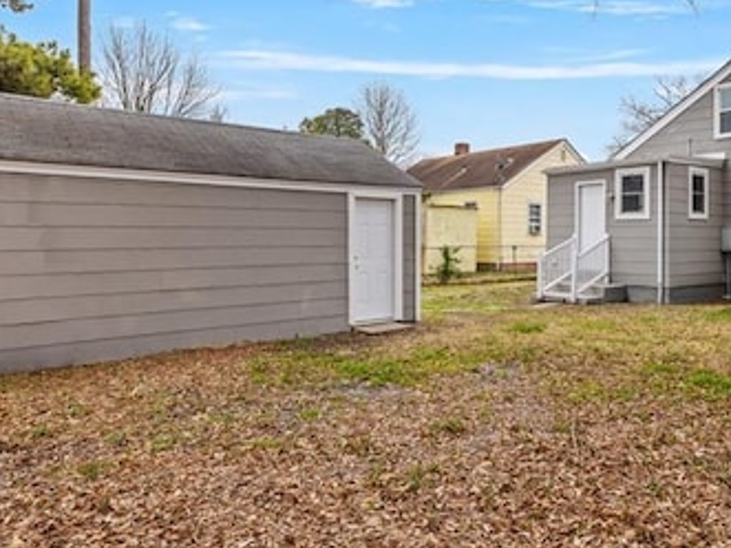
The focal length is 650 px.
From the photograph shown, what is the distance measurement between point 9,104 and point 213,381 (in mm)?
4018

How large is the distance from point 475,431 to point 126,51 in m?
26.0

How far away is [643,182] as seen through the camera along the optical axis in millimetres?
11703

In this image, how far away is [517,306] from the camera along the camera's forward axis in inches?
480

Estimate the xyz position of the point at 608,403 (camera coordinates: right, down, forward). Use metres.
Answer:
(2.00, 1.06, 5.14)

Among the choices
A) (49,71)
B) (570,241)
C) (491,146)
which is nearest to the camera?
(570,241)

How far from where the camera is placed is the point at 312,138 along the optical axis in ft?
33.5

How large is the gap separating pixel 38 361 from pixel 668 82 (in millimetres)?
25431

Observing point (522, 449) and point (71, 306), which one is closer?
point (522, 449)

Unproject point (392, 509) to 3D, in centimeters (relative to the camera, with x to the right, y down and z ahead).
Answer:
(17, 121, 349)

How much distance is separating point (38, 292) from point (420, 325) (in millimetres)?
4801

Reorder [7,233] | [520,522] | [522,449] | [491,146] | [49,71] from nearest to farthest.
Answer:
[520,522] < [522,449] < [7,233] < [49,71] < [491,146]

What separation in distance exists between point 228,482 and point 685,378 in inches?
161

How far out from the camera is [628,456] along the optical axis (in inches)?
155

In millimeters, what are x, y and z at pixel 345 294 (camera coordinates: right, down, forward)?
(-204, 284, 9506)

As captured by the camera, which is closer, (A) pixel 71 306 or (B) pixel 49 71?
(A) pixel 71 306

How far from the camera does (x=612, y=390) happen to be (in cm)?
552

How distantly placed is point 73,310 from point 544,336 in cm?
543

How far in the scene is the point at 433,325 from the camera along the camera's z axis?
32.4ft

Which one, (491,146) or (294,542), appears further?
(491,146)

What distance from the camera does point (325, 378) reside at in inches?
260

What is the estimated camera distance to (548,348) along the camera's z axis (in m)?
7.61

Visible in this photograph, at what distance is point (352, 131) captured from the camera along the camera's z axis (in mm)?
34005
